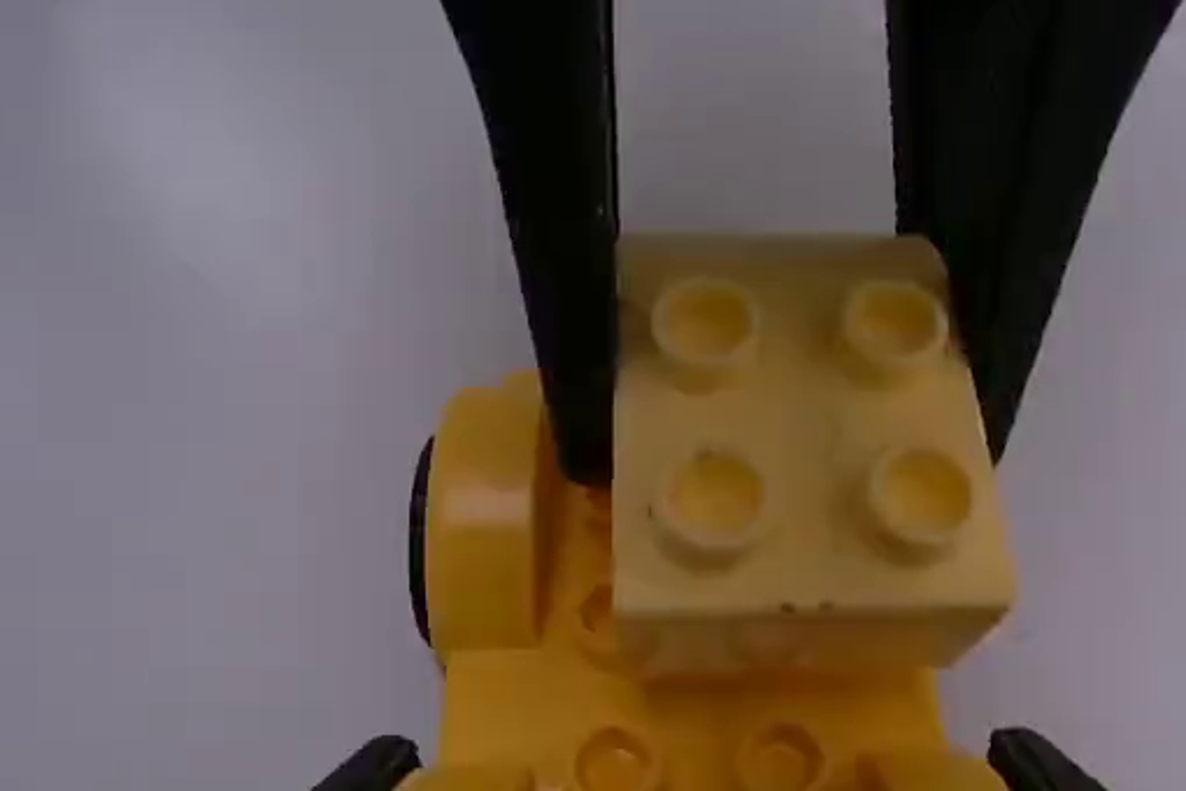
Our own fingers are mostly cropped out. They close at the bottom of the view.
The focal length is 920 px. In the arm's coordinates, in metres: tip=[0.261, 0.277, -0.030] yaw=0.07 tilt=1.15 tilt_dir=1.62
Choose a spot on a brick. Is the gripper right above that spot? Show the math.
Brick: pixel (812, 443)
Where the gripper would land: (716, 787)
Offset right in the image: about 0.006 m
Offset up in the image: about 0.015 m
Image right, in the arm's axes = (cos(yaw), sin(yaw)) = (cos(0.07), sin(0.07)) = (0.998, 0.070)
Image up, in the arm's axes = (-sin(yaw), cos(yaw)) = (-0.070, 0.998)
Move = offset right * image right + offset up * image up = 0.006 * (0.998, 0.070) + 0.015 * (-0.070, 0.998) = (0.005, 0.015) m
Target = tip + move = (0.261, 0.277) + (0.005, 0.015) = (0.266, 0.292) m
Distance to move = sqrt(0.005^2 + 0.015^2) = 0.016 m
Lined up (within 0.02 m)? 0.016 < 0.02, so yes
